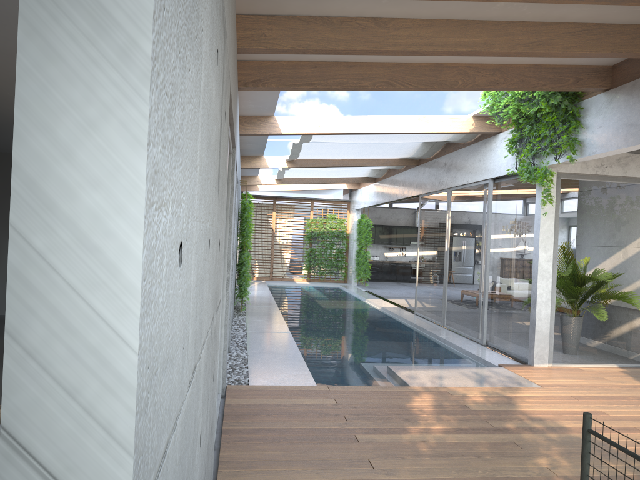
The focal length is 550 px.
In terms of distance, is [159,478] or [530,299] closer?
[159,478]

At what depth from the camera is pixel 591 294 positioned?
7.67m

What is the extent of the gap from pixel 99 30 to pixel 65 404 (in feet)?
1.32

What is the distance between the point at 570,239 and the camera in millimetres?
7625

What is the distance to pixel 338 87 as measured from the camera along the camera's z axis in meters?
5.76

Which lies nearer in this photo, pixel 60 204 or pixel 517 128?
pixel 60 204

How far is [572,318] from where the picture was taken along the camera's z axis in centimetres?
764

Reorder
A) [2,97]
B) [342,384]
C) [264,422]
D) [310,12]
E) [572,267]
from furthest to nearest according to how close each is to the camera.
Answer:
[572,267] > [342,384] > [2,97] > [264,422] > [310,12]

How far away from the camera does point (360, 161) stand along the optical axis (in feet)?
41.9

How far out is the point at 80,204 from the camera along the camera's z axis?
0.59m

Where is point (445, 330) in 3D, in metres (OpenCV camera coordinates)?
(2.39, 1.71, 10.52)

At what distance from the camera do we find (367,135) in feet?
30.9

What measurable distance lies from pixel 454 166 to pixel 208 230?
9509mm

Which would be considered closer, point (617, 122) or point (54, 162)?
point (54, 162)

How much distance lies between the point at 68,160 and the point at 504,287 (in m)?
8.67

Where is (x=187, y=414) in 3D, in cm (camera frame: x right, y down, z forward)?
(-31, 40, 128)

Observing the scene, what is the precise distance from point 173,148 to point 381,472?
3553mm

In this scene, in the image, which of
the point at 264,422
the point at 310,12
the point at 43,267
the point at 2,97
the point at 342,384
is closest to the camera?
the point at 43,267

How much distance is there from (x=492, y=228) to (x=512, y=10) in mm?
5071

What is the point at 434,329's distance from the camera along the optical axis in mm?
10534

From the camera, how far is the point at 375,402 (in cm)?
551

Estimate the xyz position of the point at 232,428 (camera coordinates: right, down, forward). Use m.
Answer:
(-0.73, 1.56, 4.58)

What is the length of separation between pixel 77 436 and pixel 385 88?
564cm
